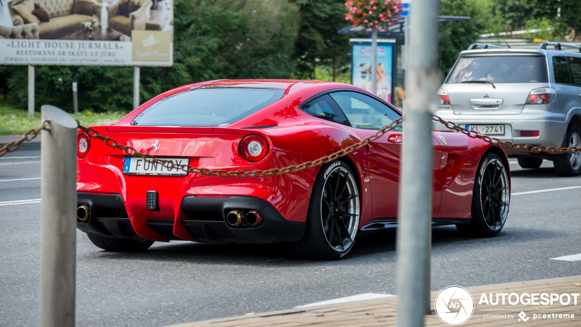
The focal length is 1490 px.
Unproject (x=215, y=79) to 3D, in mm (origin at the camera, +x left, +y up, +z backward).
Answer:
(3503, 3959, -70062)

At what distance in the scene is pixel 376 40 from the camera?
43406 millimetres

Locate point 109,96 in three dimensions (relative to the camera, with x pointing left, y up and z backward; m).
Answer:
(7.17, 2.67, -59.31)

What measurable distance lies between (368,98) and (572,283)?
3763mm

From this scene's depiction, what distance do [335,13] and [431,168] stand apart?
7431cm

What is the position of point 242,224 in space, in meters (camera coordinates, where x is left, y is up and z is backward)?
(0.31, -0.40, -9.81)

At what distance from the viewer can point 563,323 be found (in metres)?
7.27

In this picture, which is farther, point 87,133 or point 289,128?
point 289,128

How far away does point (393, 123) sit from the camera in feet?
34.3

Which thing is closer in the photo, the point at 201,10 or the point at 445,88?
the point at 445,88

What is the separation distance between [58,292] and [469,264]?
16.7 feet

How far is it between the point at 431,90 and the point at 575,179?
1972cm

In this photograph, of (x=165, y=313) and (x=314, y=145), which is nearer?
(x=165, y=313)

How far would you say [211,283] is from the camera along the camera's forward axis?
9492mm

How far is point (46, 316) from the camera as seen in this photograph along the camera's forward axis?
20.9 feet

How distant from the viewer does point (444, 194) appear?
12.7 meters

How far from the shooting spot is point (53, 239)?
21.0 feet

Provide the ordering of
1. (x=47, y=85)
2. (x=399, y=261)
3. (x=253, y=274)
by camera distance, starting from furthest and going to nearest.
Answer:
1. (x=47, y=85)
2. (x=253, y=274)
3. (x=399, y=261)

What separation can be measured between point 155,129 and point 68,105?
50756mm

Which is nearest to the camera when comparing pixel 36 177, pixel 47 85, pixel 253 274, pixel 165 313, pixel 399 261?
pixel 399 261

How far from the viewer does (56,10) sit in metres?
48.5

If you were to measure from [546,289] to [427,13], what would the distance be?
15.6ft

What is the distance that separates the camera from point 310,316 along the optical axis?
7.42 m
